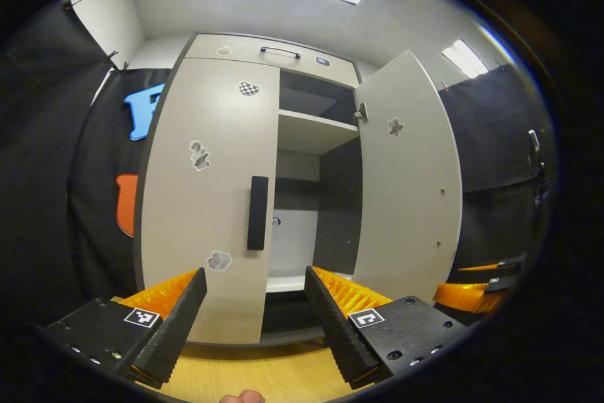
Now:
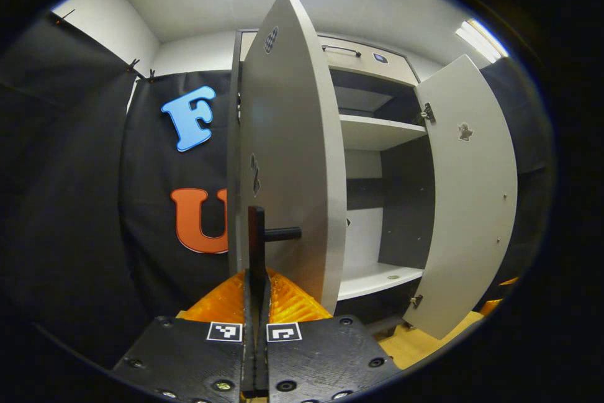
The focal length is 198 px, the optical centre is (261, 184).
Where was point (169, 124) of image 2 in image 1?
[128, 114]
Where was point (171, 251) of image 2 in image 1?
[110, 234]
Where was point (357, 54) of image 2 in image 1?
[297, 56]
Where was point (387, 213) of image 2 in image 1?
[321, 216]
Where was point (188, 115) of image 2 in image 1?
[146, 108]
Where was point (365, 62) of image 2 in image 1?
[304, 63]
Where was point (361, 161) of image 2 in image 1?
[298, 162]
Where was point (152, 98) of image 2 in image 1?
[119, 88]
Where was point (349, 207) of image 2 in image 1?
[278, 206]
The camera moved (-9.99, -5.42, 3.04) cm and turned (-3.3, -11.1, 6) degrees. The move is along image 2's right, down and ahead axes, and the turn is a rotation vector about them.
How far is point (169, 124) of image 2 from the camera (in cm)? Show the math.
In image 1: (128, 114)
Lens distortion: too large to triangulate
Depth by eye ~ 72.3 cm
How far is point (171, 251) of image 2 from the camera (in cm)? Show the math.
In image 1: (110, 234)
Lens distortion: too large to triangulate
Depth by eye ~ 66.6 cm
